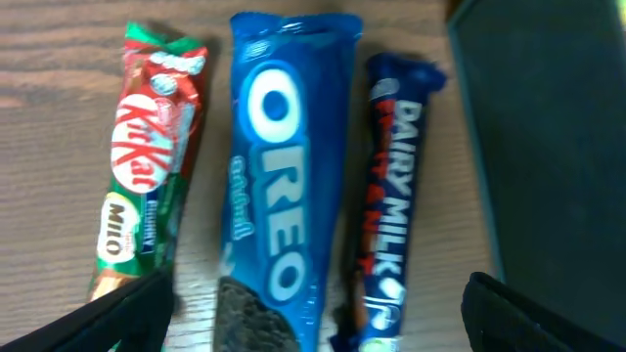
On the horizontal axis of the image, the gripper is positioned relative to the container at x=548, y=148 on the left.
With respect to the Oreo packet at x=284, y=196, the fingertips show up on the right side of the frame.
Which way the container at x=548, y=148 moves to reach the KitKat bar at x=146, y=166, left or right in the image: left.
Left/right direction to push the Dairy Milk bar at x=397, y=196 to the KitKat bar at x=146, y=166: left.
